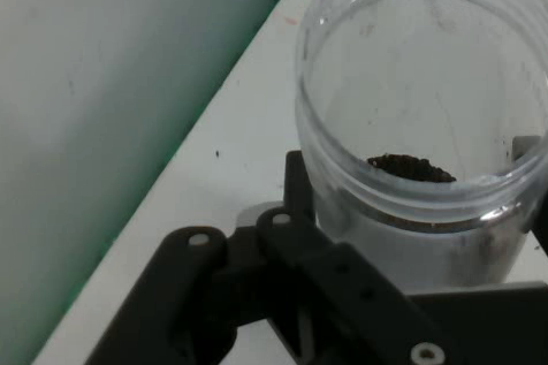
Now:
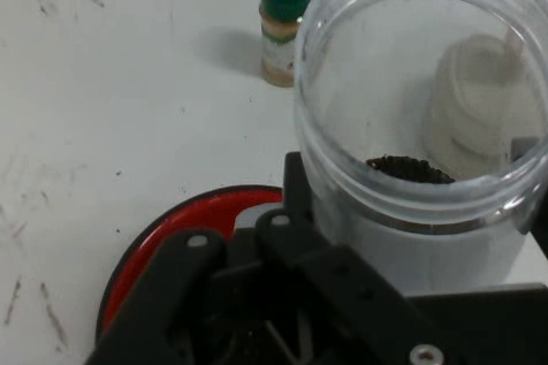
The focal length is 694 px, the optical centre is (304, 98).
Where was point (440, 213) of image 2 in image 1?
moved
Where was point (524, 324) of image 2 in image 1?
on the gripper
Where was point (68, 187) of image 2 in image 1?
hidden
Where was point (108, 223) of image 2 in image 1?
hidden
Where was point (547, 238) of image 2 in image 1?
on the gripper
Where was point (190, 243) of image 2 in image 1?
on the gripper
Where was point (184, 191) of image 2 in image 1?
out of view
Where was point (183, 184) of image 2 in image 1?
out of view
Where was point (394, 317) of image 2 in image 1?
on the gripper
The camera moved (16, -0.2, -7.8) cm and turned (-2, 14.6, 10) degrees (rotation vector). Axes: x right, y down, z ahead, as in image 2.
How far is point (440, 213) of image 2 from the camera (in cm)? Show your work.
In image 1: it moved, so can't triangulate
Depth by eye ≈ 15.3 cm
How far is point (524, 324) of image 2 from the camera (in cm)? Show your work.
In image 1: it moves with the camera, so can't triangulate
Depth by eye ≈ 11.0 cm
